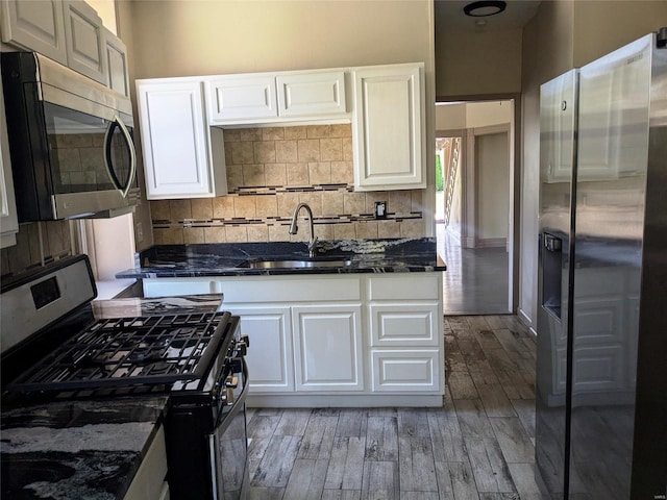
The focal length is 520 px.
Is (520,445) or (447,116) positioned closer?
(520,445)

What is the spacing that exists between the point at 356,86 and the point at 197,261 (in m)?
1.53

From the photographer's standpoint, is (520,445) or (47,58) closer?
(47,58)

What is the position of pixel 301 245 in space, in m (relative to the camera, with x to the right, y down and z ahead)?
(-0.22, -0.03, 3.65)

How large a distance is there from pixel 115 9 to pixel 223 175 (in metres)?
1.19

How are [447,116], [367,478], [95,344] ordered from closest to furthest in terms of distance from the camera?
[95,344] → [367,478] → [447,116]

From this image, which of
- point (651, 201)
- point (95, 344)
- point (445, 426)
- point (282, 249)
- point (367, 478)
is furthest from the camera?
point (282, 249)

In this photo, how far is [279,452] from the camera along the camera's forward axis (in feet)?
9.02

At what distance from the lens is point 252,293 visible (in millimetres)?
3113

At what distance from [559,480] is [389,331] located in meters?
1.26

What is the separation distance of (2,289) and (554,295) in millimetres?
1935

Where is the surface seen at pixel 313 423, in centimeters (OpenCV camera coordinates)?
(-12, 102, 307)

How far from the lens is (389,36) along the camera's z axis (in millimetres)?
3369

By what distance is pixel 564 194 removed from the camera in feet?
6.25

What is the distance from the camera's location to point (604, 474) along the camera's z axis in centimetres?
166

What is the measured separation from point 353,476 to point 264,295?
1.13 metres

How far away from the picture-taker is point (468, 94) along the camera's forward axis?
15.3ft

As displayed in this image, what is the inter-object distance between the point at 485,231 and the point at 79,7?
8.21m

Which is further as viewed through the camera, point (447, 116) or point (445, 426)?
point (447, 116)

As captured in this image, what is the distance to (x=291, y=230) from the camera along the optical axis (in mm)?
3320

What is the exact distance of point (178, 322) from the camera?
1.95 metres

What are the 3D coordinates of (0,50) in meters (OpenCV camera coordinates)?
(-0.91, -0.54, 1.42)

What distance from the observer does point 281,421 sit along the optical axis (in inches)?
122
